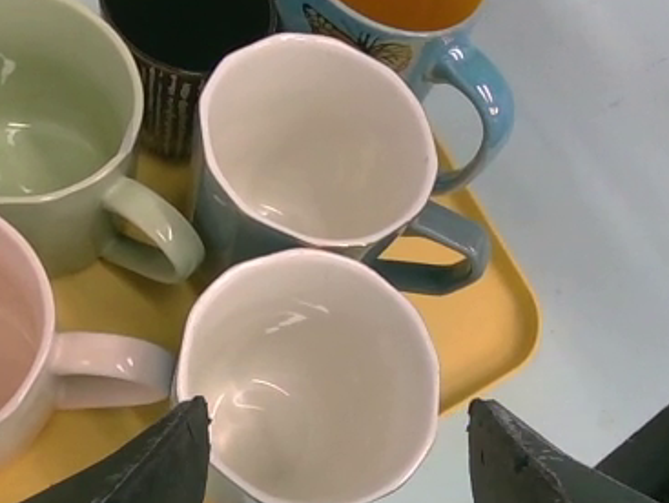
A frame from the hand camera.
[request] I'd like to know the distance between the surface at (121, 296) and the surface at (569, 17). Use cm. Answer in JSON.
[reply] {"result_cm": 33.9}
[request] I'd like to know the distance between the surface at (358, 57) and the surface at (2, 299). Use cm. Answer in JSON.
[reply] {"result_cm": 17.2}
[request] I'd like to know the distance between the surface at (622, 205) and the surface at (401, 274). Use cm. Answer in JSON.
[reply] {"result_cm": 19.6}
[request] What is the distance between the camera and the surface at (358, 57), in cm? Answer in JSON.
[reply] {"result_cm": 26.6}
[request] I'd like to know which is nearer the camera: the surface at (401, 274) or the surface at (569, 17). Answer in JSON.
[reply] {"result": "surface at (401, 274)"}
